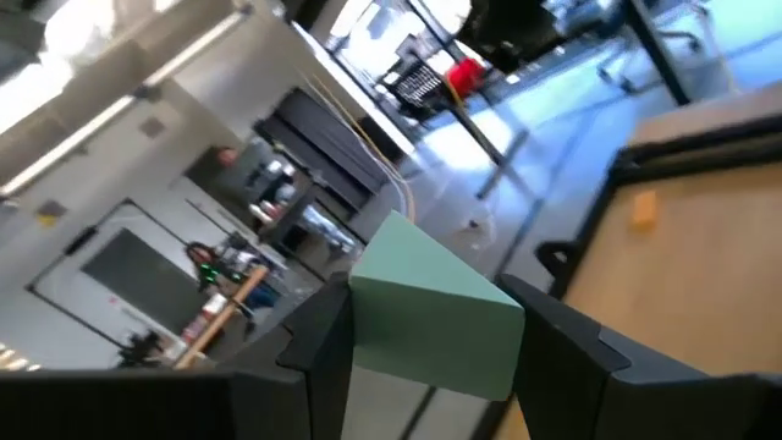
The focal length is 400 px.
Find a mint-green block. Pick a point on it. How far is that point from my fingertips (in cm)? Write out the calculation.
Where the fingertips would meet: pixel (431, 293), depth ≈ 11.0 cm
Mint-green block: pixel (438, 319), depth ≈ 9.0 cm
Ahead = object depth - fingertip depth = 9.0 - 11.0 = -2.0 cm
Right of the fingertips ≈ 0.0 cm
Down from the fingertips ≈ 0.3 cm
Distance = √(ahead² + right² + down²) = √((-2.0)² + 0.0² + 0.3²) = 2.0 cm
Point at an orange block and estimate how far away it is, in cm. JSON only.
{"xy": [644, 203], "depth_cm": 57.5}
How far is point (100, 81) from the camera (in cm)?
247.5
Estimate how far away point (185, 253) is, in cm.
299.3
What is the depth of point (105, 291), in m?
2.84
